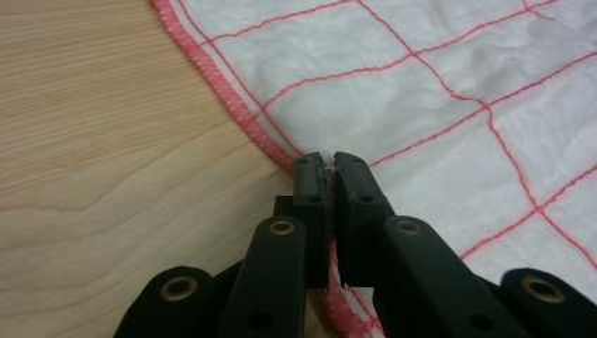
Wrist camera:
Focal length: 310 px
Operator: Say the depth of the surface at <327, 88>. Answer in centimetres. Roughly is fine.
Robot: 14cm
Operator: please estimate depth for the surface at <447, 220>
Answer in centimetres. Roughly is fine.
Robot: 11cm
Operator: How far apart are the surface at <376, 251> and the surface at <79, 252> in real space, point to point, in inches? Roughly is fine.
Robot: 4in
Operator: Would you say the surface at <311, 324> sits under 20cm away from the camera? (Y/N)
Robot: Y
